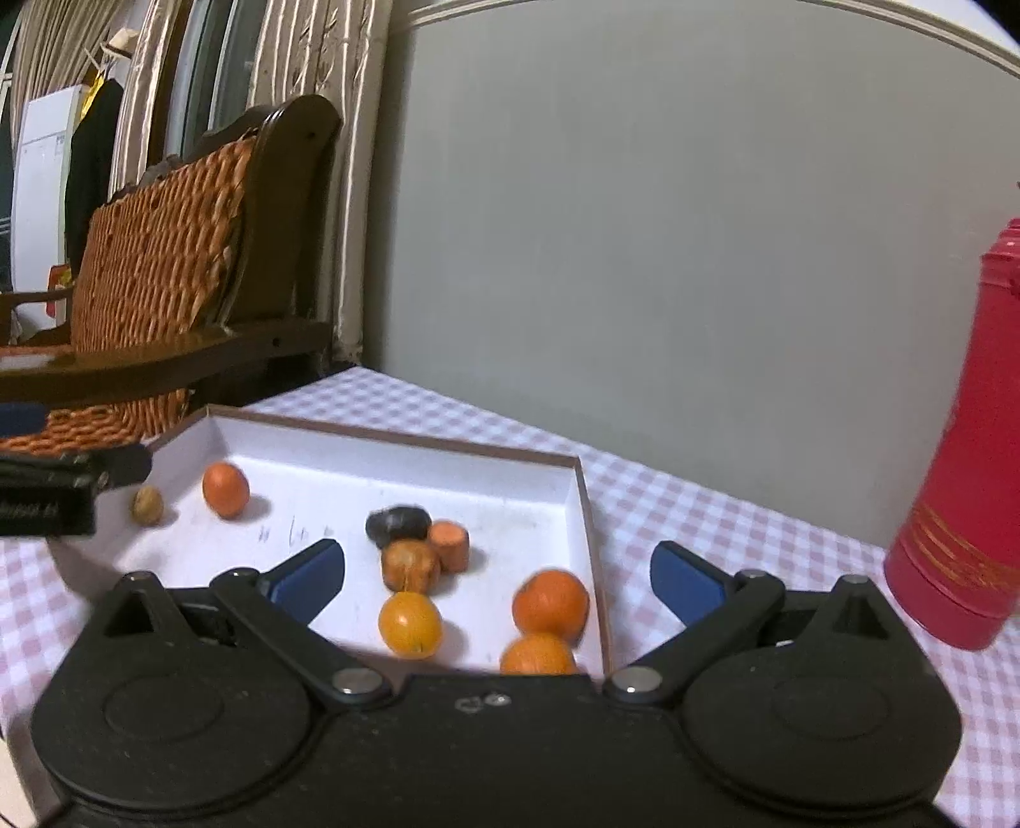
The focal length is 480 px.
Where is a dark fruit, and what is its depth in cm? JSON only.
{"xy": [396, 525], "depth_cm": 28.7}
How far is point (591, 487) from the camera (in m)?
0.418
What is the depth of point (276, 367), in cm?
59.5
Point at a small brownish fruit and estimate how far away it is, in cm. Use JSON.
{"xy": [148, 506], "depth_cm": 26.9}
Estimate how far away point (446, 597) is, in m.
0.272
